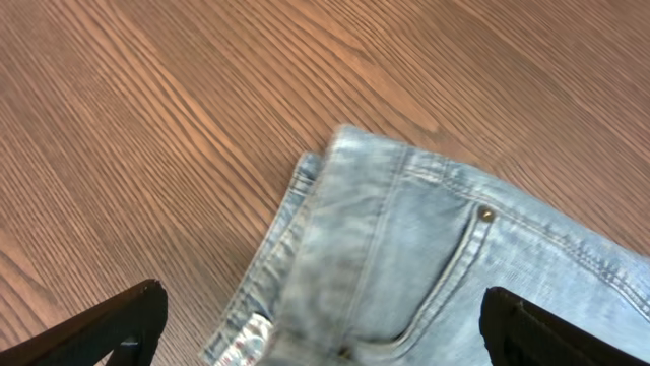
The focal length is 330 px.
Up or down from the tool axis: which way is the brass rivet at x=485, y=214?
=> Down
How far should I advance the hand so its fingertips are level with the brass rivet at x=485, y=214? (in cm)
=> 12.7 cm
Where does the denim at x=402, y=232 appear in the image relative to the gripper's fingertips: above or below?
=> Above
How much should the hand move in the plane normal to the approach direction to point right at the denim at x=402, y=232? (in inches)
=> Right: 2.1 in, down: 2.3 in
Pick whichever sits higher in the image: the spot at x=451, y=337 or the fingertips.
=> The fingertips
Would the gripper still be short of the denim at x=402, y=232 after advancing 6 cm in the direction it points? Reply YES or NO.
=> YES
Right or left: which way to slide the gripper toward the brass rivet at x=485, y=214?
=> Right
